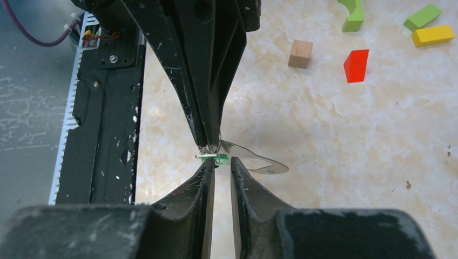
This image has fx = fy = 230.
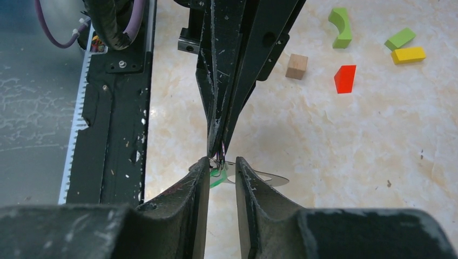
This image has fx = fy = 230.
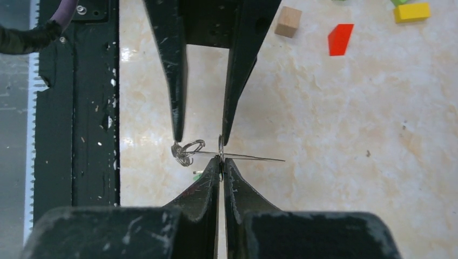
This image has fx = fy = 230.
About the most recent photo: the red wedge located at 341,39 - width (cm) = 3.1
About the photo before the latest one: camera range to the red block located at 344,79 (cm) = 40.0
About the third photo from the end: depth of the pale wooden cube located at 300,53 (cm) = 35.4
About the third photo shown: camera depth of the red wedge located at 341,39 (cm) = 35.7
